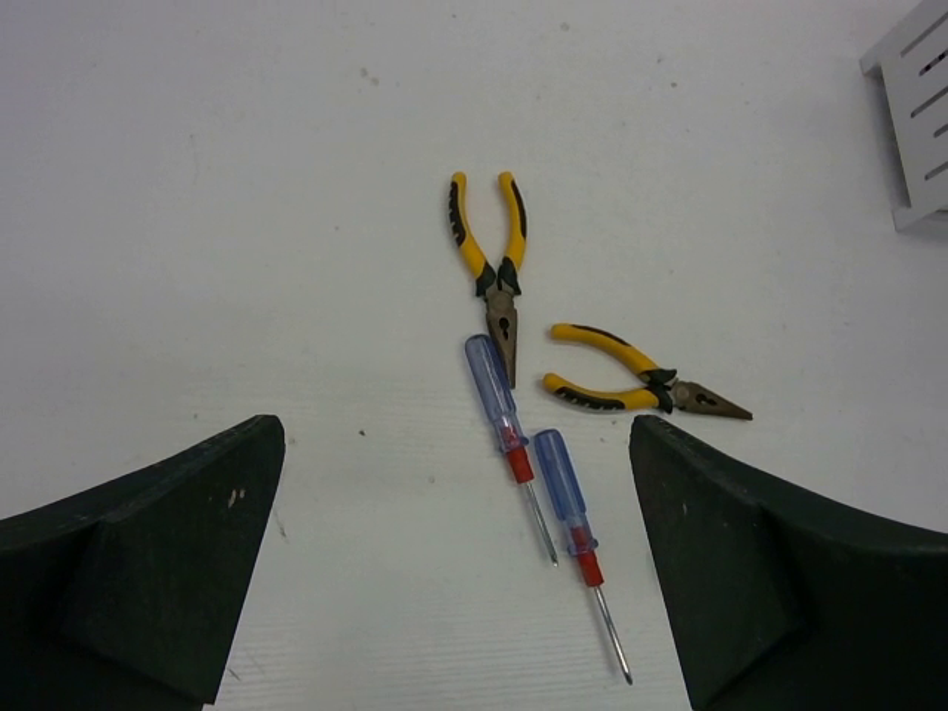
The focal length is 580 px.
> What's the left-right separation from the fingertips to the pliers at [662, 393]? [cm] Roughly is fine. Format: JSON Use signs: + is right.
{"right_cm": 14}
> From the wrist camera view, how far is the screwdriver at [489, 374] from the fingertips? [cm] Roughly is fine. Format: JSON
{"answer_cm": 23}
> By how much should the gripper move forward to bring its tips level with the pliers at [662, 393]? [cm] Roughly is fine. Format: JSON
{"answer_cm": 16}
